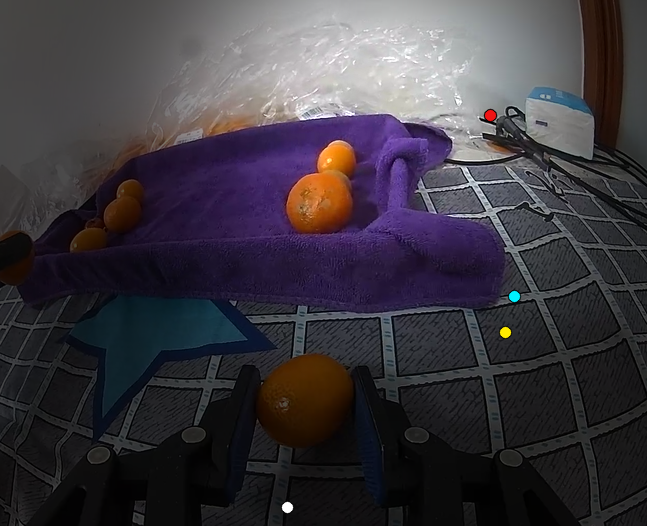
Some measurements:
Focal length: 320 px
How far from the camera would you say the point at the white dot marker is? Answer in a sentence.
The point at the white dot marker is at a depth of 91 mm.

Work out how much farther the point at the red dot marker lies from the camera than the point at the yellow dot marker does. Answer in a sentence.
Compared with the point at the yellow dot marker, the point at the red dot marker is farther from the lens by 246 mm.

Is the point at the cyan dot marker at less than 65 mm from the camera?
no

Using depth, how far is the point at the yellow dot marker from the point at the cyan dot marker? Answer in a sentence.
The segment joining the point at the yellow dot marker and the point at the cyan dot marker has a length of 24 mm.

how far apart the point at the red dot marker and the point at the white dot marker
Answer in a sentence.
The straight-line distance between the point at the red dot marker and the point at the white dot marker is 489 mm.

